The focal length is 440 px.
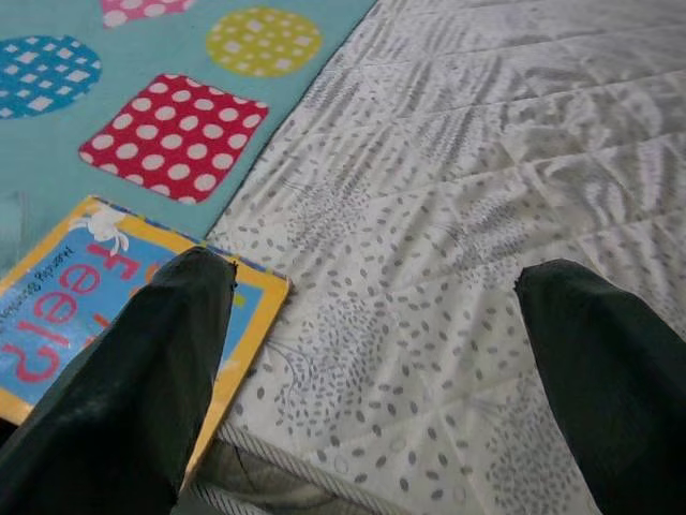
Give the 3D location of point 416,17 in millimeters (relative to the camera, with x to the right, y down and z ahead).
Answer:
(95, -310, 572)

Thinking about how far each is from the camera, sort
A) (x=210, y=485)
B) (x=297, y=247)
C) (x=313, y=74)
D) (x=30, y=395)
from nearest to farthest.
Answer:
(x=30, y=395), (x=210, y=485), (x=297, y=247), (x=313, y=74)

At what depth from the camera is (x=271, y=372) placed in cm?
31.0

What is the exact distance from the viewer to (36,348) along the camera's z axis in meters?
0.285

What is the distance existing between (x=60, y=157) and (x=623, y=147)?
0.567 meters

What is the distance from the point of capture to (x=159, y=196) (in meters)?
0.379

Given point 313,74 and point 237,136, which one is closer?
point 237,136

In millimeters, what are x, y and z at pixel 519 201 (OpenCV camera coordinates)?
(168, -50, 418)

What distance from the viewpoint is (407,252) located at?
0.375 m

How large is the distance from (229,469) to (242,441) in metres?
0.025

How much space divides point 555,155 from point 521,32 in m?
0.225

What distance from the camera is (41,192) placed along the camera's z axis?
36.7cm

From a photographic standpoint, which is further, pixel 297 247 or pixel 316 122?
pixel 316 122

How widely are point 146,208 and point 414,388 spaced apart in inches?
10.40

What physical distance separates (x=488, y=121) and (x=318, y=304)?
0.943 ft

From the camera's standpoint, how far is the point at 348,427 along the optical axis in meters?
0.296

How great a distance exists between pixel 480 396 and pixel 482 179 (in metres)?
0.212

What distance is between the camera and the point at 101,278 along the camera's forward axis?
31.9cm

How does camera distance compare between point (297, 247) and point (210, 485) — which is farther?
point (297, 247)

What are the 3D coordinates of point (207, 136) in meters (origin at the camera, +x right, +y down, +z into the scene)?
(-0.132, -0.113, 0.421)

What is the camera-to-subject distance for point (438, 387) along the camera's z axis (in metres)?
0.316

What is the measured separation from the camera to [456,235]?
0.390m

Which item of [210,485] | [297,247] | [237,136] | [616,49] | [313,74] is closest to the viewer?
[210,485]
